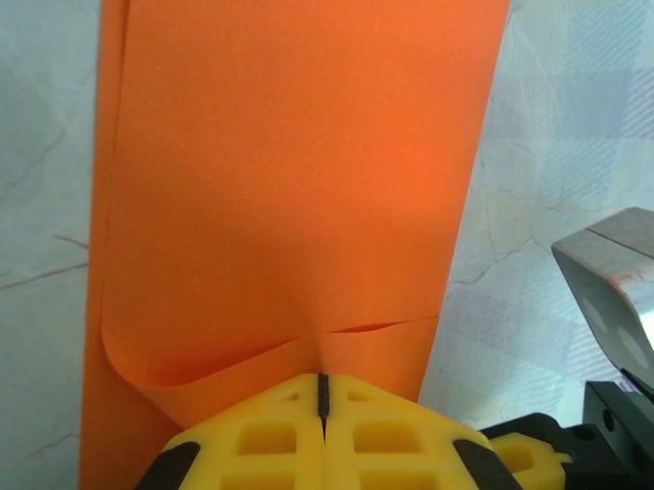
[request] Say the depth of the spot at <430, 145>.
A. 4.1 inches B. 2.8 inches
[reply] A. 4.1 inches
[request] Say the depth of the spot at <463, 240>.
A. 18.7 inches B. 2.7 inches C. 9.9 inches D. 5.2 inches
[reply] D. 5.2 inches
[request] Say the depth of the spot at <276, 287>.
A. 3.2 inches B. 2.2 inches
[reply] A. 3.2 inches
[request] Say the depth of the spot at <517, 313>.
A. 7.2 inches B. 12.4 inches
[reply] A. 7.2 inches
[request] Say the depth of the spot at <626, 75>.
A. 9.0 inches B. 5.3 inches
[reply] A. 9.0 inches
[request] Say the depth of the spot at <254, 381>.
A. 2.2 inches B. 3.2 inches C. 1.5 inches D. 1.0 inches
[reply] B. 3.2 inches
